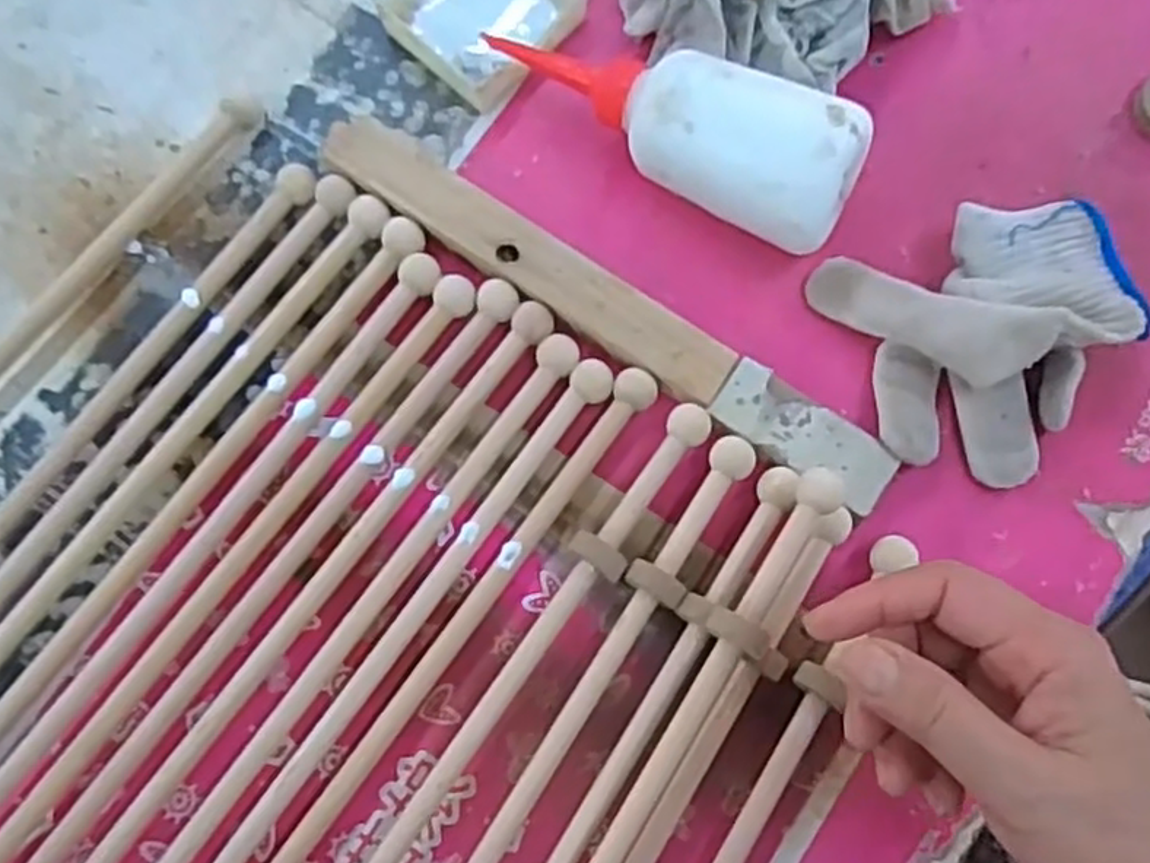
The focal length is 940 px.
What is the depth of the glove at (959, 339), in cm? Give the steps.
Edges: (879, 437), (1147, 302)
True size: about 12.8 cm
Size in pixels = sqrt((1147 - 879)^2 + (437 - 302)^2) = 300 px
Depth = focal length * true size / size in pixels = 940 * 12.8 / 300 = 40.1 cm
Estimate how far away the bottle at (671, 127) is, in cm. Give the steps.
Edges: (490, 36), (849, 199)
True size: about 17.6 cm
Size in pixels = sqrt((849 - 490)^2 + (199 - 36)^2) = 394 px
Depth = focal length * true size / size in pixels = 940 * 17.6 / 394 = 42.0 cm
